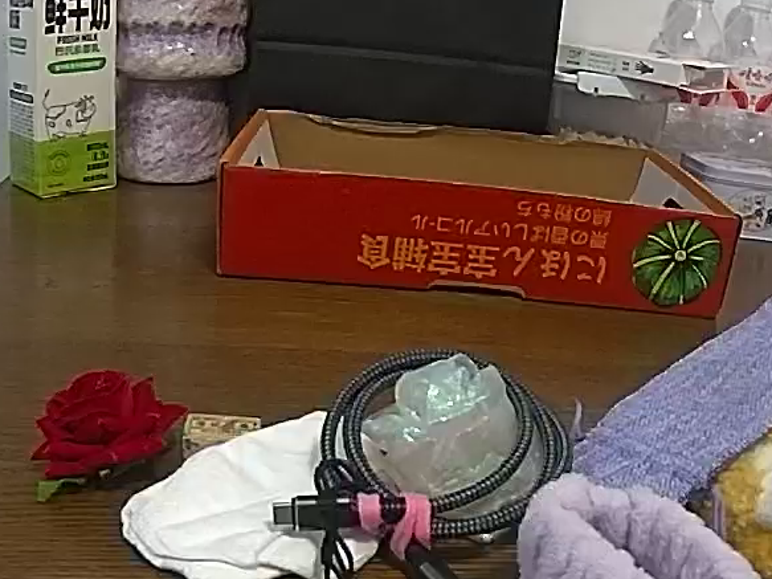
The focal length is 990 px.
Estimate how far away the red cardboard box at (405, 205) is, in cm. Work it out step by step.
Actual size ~ 32.7 cm
Edges: (218, 189), (738, 236)
Apparent size = sqrt((738 - 218)**2 + (236 - 189)**2) = 522 px
Distance from the camera = focal length * actual size / apparent size = 990 * 32.7 / 522 = 62.0 cm
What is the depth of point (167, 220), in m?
0.71
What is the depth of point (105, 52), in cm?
72.8
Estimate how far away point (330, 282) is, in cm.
60.8
